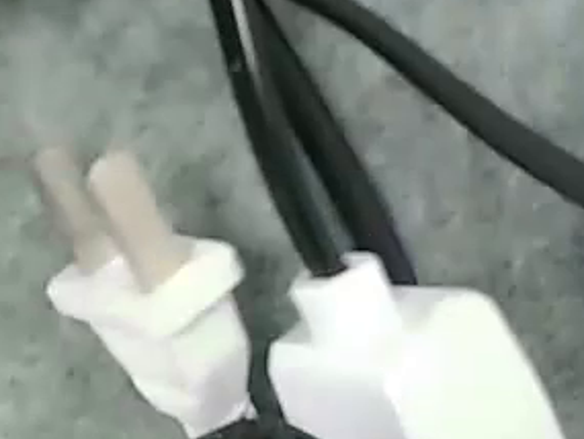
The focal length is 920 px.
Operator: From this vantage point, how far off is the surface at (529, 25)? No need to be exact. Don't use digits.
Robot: one hundred thirteen millimetres
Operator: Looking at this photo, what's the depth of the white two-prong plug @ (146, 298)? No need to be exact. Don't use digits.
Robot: one hundred millimetres
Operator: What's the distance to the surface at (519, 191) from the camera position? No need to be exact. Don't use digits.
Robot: one hundred eighteen millimetres
